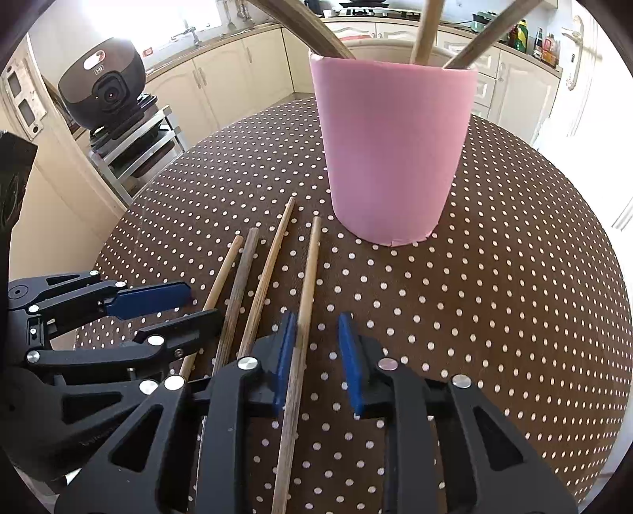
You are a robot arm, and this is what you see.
Comparing how far the spot at pixel <484, 201> and the spot at pixel <439, 192> are from the camera, the farther is the spot at pixel <484, 201>.
Relative to the camera, the spot at pixel <455, 253> sits at a depth of 13.0 centimetres.
The 3D distance between the spot at pixel <399, 306> and the spot at pixel <484, 201> comes to 10.9 centimetres.
Of the spot at pixel <241, 110> and the spot at pixel <322, 398>, the camera is closer to the spot at pixel <322, 398>.
From the lens, the spot at pixel <344, 195> is about 13.0 centimetres away.
